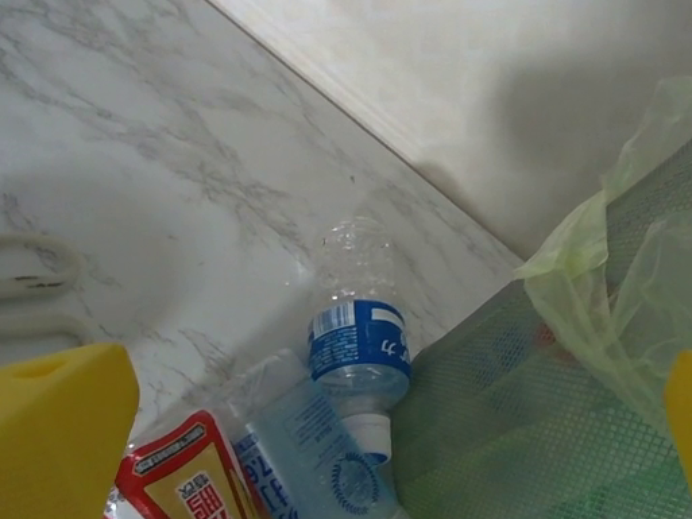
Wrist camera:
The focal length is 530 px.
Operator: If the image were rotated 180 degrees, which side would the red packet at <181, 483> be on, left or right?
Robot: right
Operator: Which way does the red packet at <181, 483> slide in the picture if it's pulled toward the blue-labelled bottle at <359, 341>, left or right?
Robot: right
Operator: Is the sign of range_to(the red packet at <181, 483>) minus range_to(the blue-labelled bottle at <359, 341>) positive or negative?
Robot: negative
